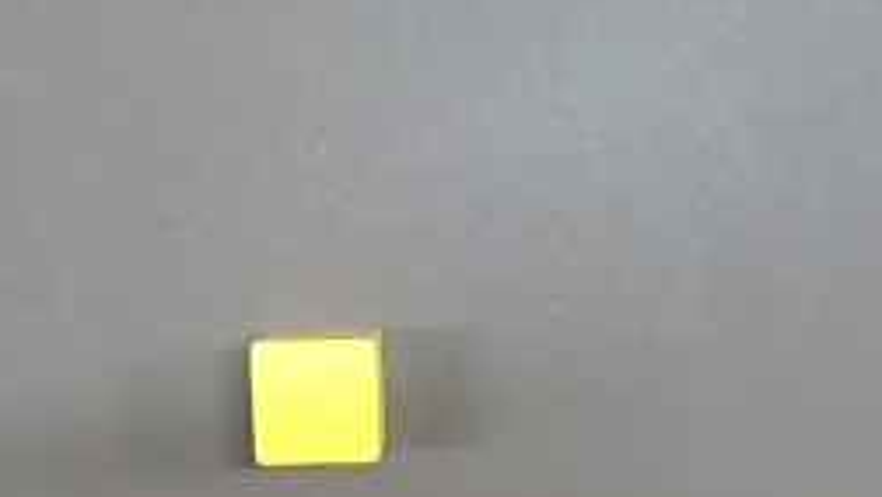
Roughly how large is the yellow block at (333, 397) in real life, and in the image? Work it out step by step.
Real size ≈ 5.1 cm
Opposite edges: (253, 397), (383, 397)
Size in pixels = 383 - 253 = 130 px
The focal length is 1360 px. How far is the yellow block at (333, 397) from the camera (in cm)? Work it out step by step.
Depth = focal length * real size / size in pixels = 1360 * 5.1 / 130 = 53.4 cm
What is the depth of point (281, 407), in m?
0.538
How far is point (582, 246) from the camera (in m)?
0.576
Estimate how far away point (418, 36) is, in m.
0.562
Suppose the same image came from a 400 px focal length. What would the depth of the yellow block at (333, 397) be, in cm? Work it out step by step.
Depth = focal length * real size / size in pixels = 400 * 5.1 / 130 = 15.7 cm
